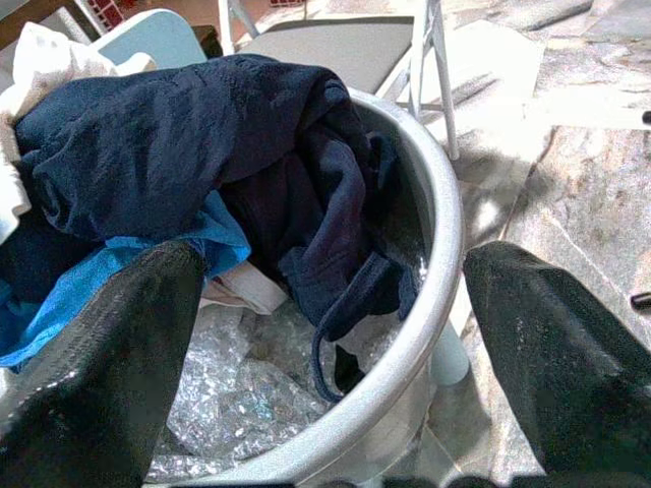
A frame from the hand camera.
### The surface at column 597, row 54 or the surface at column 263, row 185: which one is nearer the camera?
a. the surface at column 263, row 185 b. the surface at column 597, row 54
a.

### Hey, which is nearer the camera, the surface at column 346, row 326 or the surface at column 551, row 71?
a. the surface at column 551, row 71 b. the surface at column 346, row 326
b.

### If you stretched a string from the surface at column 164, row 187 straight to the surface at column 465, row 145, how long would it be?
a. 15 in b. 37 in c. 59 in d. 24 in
b.

